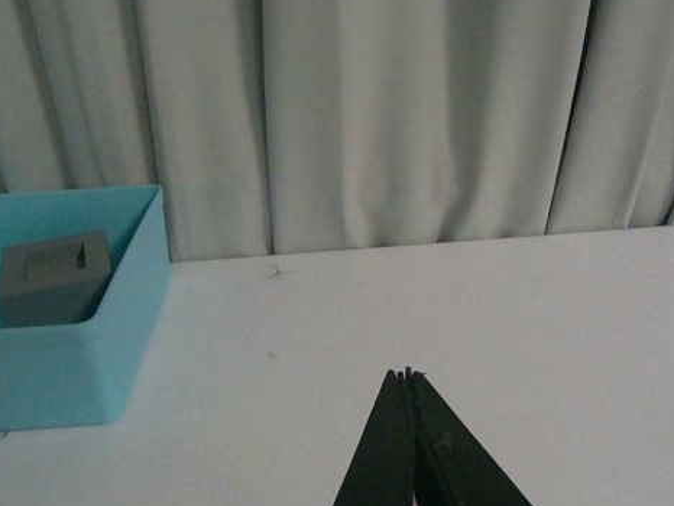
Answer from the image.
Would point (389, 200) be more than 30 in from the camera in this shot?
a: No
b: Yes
a
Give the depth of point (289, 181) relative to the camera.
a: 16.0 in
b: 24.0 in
b
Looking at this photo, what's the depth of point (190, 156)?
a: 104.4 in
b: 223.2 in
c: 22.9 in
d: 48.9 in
c
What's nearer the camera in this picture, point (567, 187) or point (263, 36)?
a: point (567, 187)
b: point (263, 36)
b
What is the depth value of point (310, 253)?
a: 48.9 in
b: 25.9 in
b
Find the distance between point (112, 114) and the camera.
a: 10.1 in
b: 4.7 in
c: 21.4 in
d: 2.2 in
c
